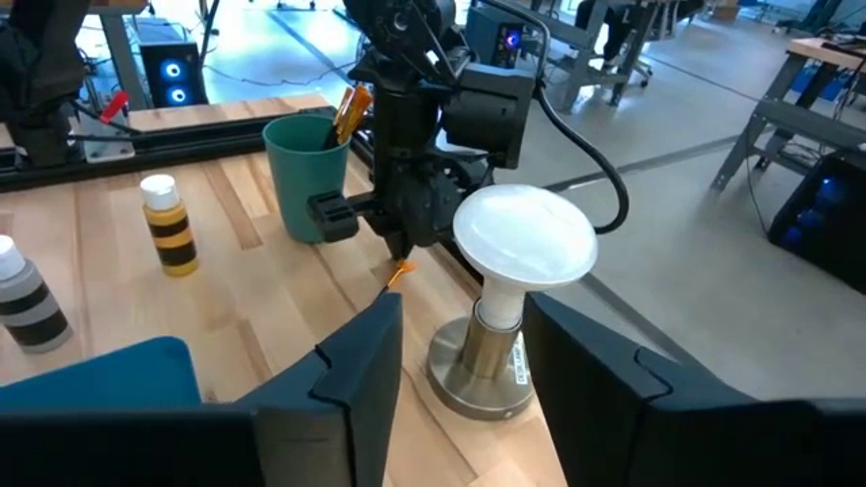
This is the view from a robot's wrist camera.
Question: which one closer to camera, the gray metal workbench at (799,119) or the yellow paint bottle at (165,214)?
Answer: The yellow paint bottle

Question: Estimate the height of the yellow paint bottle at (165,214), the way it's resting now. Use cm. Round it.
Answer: Roughly 10cm

